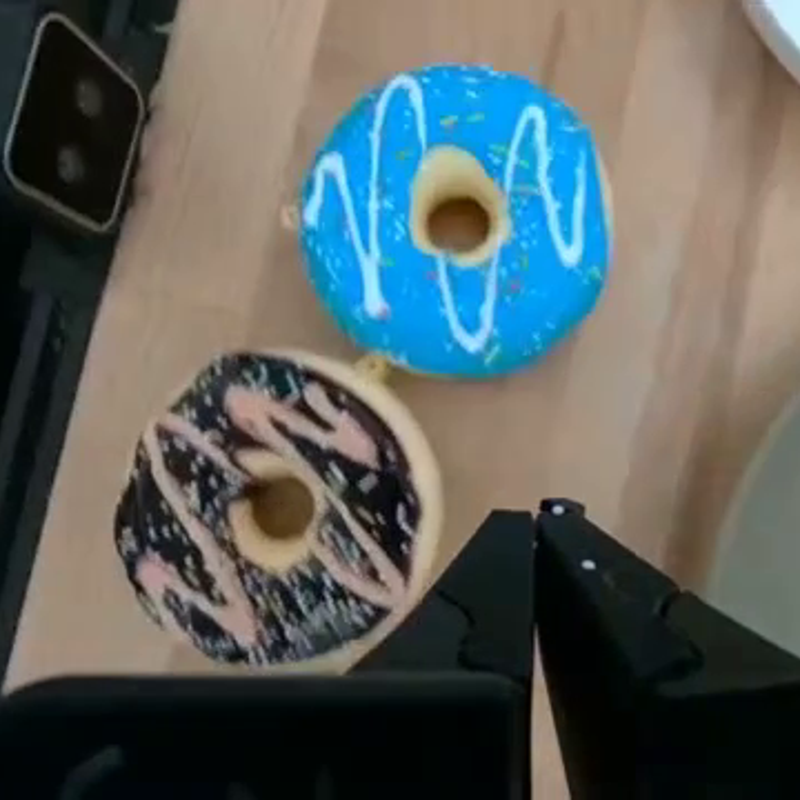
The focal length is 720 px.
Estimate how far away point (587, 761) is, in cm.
7.5
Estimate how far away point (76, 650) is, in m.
0.198
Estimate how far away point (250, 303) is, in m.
0.205
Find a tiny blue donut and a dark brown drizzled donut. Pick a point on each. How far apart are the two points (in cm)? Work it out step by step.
Tiny blue donut: pixel (454, 134), depth ≈ 17.6 cm
Dark brown drizzled donut: pixel (258, 614), depth ≈ 17.1 cm
Difference across the image ≈ 12.5 cm
Depth difference = 17.6 - 17.1 = 0.5 cm
Distance = √(difference across the image² + depth difference²) = √(12.5² + 0.5²) = 12.5 cm
